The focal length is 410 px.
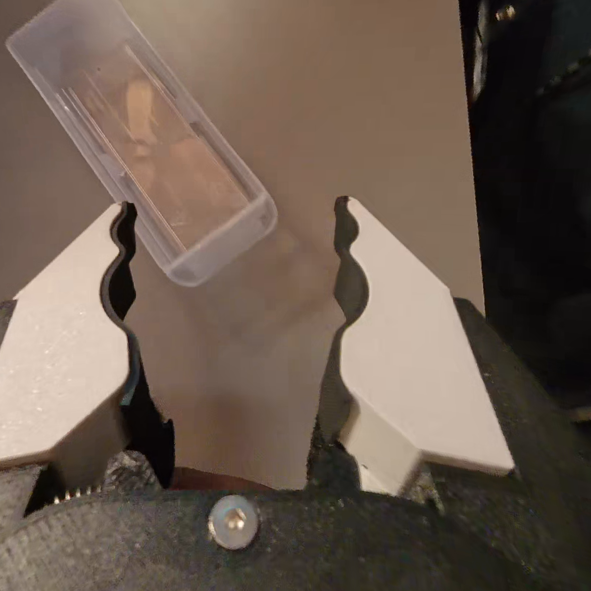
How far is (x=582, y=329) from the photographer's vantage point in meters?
0.295

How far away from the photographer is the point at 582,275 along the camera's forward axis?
0.299 meters

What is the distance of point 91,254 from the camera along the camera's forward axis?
97 millimetres

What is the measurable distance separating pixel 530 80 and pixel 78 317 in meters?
0.302

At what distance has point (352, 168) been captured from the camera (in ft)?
0.680

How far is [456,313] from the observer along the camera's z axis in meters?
0.094

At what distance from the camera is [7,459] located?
0.191ft

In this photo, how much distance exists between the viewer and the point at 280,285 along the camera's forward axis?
207 mm

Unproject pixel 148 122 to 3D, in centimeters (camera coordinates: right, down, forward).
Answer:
(-8.2, -9.6, 20.5)

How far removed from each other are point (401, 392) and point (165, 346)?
6.08 inches

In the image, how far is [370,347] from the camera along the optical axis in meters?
0.084

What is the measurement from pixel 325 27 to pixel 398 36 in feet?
0.124

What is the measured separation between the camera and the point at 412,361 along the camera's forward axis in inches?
3.25

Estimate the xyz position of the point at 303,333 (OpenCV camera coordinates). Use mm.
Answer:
(1, 17, 207)

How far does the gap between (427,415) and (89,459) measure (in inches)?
2.21

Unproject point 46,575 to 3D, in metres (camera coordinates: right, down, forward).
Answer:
(-0.029, 0.031, 0.046)
